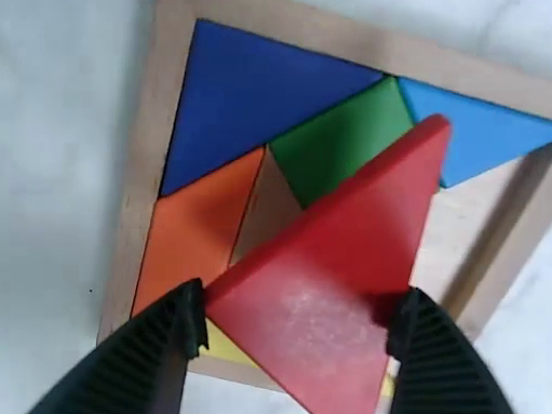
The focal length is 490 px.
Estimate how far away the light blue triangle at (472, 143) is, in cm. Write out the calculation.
Physical span ≈ 2.4 cm
Edge pixels: (462, 181), (485, 102)
Span in pixels = √((485 - 462)² + (181 - 102)²) = 82 px
Distance = focal length · physical span / span in pixels = 490 · 2.4 / 82 = 14.3 cm
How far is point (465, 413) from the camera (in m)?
0.08
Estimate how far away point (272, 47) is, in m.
0.14
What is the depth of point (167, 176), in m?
0.16
